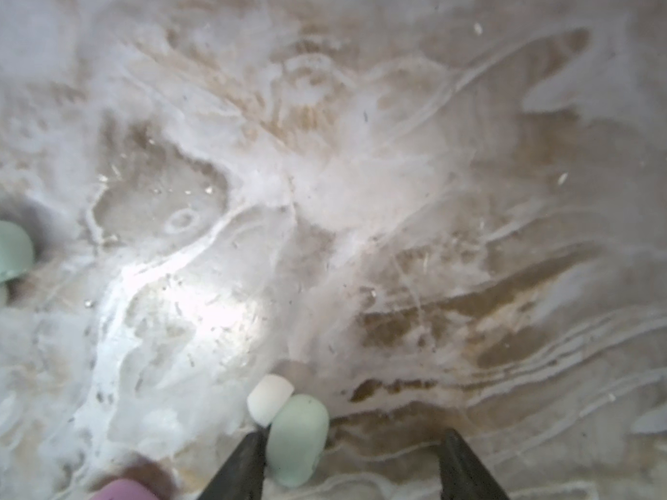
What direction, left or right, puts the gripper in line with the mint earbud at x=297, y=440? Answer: left
